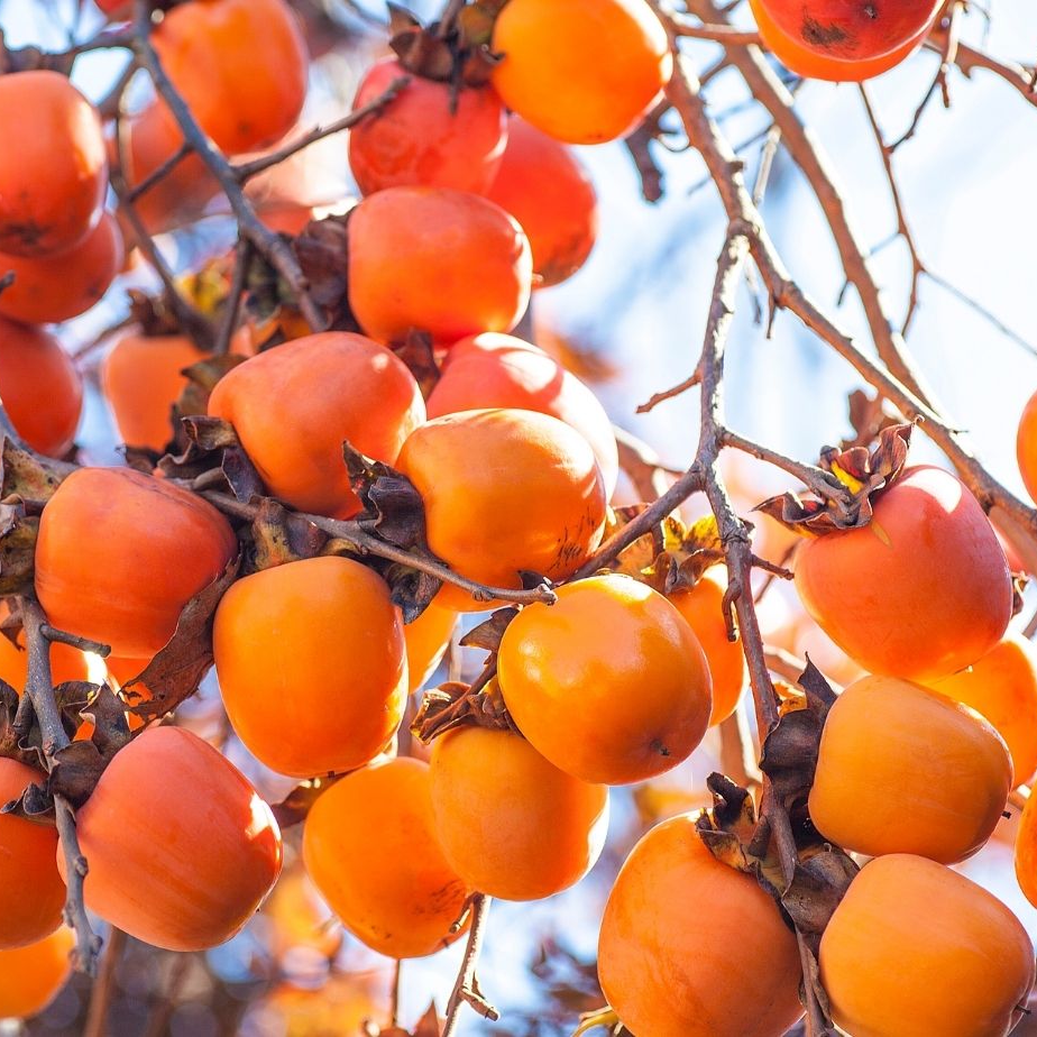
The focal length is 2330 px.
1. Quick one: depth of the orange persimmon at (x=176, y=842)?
71.5 cm.
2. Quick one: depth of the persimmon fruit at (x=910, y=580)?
74.3 cm.
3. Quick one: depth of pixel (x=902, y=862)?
69.8 cm.
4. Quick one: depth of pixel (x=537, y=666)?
71.5 cm.
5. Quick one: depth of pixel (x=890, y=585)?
74.4 cm.
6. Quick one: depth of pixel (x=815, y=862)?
71.6 cm.
